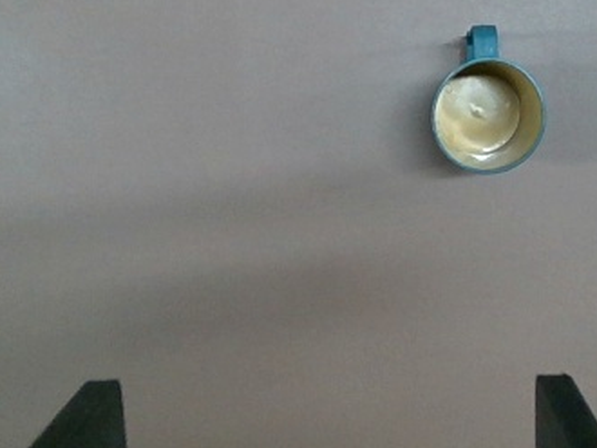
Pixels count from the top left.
### Does a band rising from the image's bottom edge touch the cup at (489, 116) before it touches the handle at (480, 38)?
yes

### In which direction, left or right, would the handle at (480, 38) travel across the frame if it were brought toward the middle?
left

### Which side of the cup at (489, 116) do I nudge, right or left, so it ends up closer to the middle of the image?
right

### As the wrist camera sees it, which direction, left or right, takes the gripper away from contact with the handle at (480, 38)?
left

